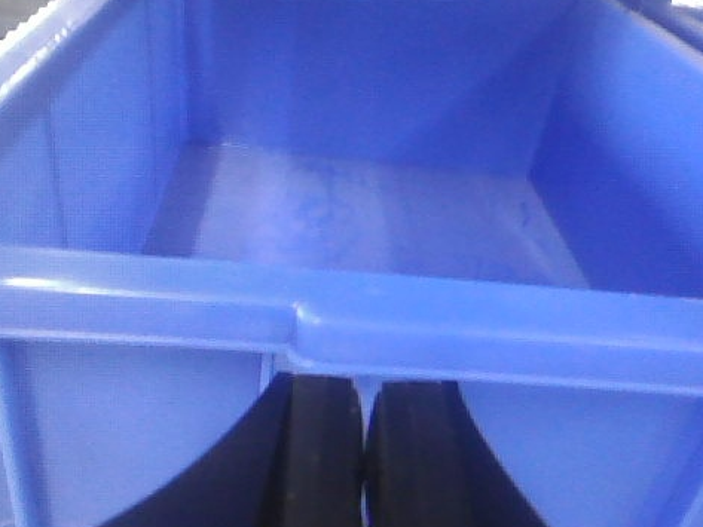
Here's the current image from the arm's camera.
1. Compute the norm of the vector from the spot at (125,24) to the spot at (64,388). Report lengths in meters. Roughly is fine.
Best guess: 0.27m.
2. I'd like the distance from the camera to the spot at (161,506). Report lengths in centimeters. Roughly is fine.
Roughly 8cm from the viewpoint.
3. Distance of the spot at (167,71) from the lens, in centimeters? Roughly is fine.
The depth is 53cm.
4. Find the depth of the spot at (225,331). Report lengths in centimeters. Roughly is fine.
Maybe 18cm.
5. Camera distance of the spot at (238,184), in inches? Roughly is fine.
Depth: 23in.
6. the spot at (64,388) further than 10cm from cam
Yes.
